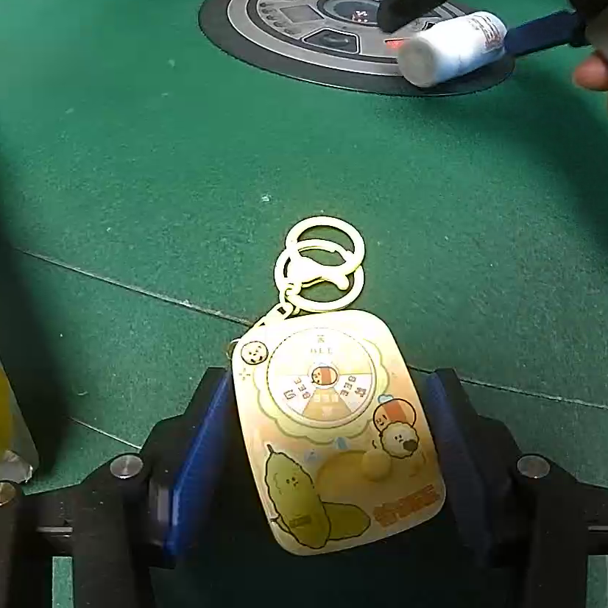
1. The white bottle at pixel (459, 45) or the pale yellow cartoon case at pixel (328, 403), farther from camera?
The white bottle.
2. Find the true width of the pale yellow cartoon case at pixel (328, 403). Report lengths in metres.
0.044 metres.
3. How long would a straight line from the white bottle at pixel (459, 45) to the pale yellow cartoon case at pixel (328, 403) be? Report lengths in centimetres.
20.0 centimetres.
